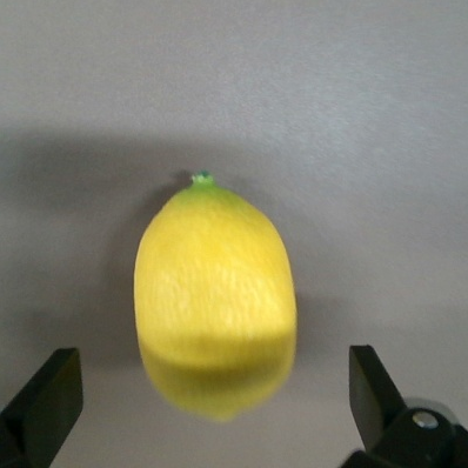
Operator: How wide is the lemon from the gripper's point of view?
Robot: 0.055 m
